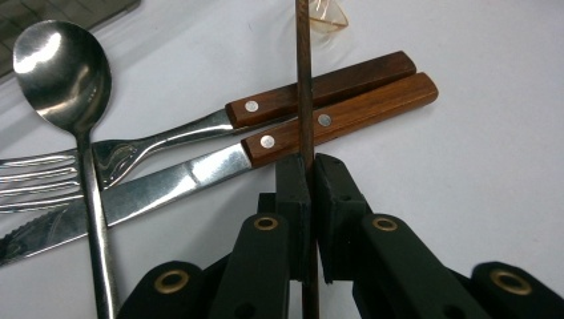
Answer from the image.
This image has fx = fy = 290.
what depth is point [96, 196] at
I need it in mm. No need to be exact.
Around 111 millimetres.
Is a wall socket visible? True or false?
False.
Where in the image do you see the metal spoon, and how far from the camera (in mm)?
[63, 68], 123 millimetres
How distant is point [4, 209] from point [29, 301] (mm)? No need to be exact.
Around 36 millimetres.
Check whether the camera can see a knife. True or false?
True.
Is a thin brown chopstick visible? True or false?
True.
